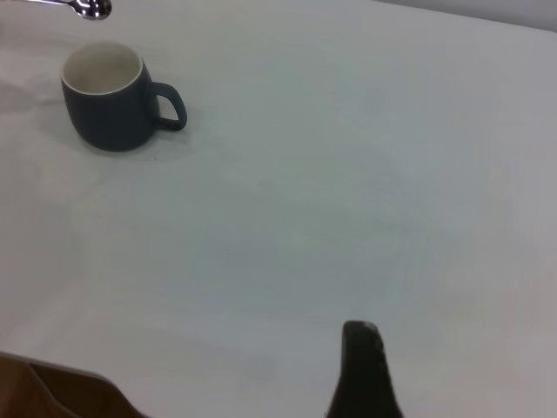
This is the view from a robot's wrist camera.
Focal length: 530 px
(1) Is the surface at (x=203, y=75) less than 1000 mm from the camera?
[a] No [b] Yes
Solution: [b] Yes
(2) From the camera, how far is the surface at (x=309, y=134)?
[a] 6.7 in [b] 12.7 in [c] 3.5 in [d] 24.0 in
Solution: [d] 24.0 in
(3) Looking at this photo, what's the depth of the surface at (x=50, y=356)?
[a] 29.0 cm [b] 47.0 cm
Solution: [b] 47.0 cm
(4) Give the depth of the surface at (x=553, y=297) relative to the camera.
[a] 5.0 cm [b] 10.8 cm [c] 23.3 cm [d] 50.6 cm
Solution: [d] 50.6 cm
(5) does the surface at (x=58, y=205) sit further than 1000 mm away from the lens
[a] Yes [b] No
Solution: [b] No
